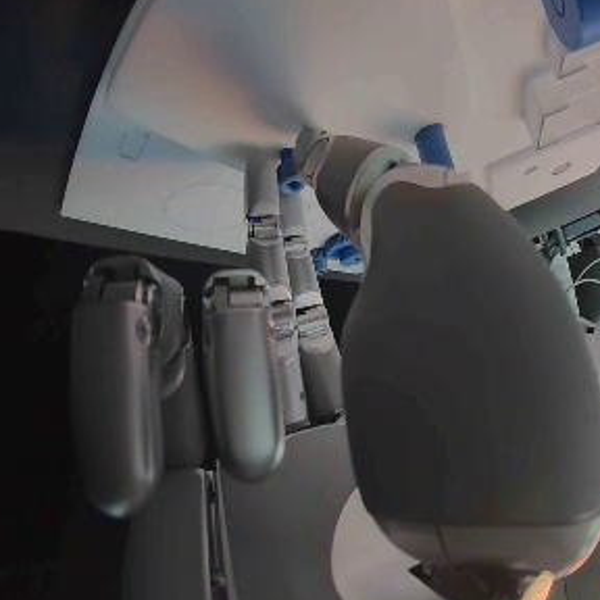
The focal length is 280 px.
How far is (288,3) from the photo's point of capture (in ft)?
0.215

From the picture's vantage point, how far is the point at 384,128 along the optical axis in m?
0.121

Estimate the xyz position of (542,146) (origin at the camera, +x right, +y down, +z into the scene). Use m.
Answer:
(0.155, -0.078, 0.124)

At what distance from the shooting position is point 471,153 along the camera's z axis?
16.5 centimetres

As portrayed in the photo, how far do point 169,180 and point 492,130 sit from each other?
0.690 feet

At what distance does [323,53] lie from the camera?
0.272ft

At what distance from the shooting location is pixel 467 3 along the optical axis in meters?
0.068

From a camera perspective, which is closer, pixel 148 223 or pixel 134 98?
pixel 134 98

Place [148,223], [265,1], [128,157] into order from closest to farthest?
[265,1], [128,157], [148,223]

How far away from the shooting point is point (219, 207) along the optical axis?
0.645ft

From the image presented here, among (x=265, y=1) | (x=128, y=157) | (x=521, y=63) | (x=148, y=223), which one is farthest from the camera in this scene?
(x=148, y=223)

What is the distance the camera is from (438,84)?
99 millimetres

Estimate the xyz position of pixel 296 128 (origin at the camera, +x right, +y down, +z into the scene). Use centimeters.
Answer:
(-0.3, -6.1, 11.6)

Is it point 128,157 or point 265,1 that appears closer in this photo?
point 265,1

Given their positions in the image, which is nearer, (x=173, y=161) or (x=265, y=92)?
(x=265, y=92)

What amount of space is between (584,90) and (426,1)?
0.109 metres

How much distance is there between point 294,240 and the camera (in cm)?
12.7

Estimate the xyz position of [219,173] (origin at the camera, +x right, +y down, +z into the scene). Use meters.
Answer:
(-0.050, -0.059, 0.161)

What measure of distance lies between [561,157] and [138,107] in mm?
302

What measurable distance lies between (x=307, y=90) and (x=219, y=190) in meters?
0.098

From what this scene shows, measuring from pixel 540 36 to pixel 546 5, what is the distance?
3.2cm

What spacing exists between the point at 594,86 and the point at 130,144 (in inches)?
9.95

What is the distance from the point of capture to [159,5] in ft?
0.192
